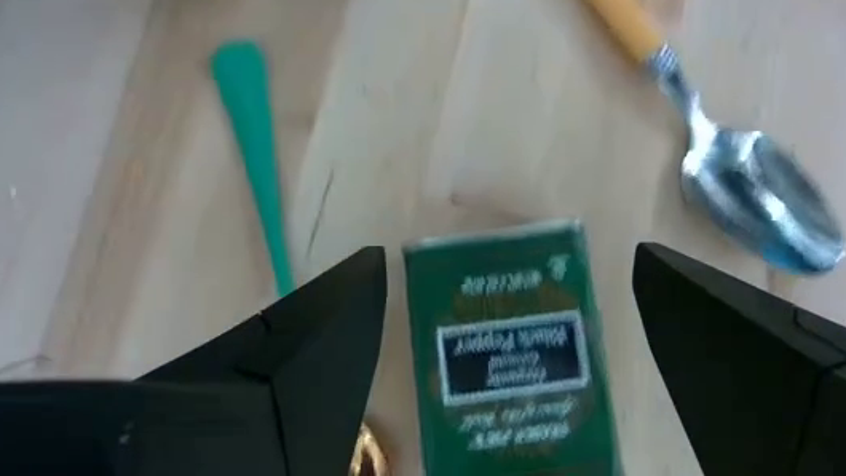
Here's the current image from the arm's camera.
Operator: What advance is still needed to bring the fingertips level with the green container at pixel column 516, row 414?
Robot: 0.022 metres
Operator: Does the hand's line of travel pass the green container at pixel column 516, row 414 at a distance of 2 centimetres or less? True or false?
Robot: False
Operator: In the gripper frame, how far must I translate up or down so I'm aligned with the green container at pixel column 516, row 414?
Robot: 0.059 metres down
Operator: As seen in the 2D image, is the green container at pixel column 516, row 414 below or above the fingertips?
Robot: Below
